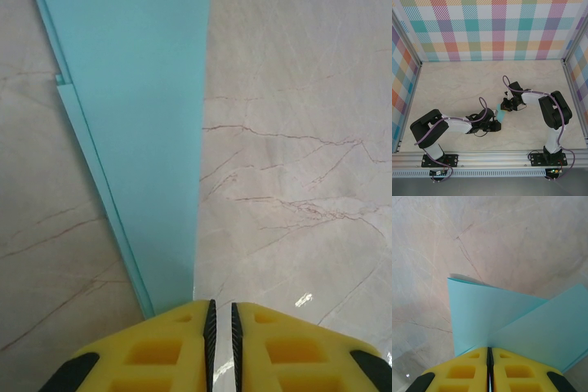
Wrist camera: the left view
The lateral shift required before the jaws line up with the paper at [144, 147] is 21 millimetres left.
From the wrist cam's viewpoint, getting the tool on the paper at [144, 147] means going up.
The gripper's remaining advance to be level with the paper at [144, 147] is 12 millimetres.
